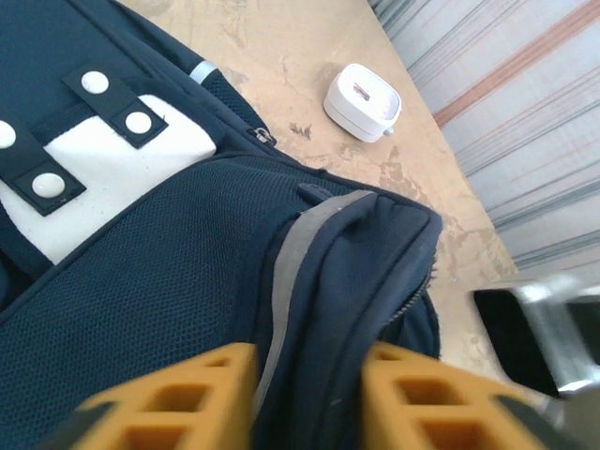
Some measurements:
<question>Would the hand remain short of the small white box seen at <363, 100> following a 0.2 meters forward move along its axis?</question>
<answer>yes</answer>
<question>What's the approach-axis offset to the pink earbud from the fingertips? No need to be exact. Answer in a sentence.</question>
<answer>I can't spot any pink earbud.</answer>
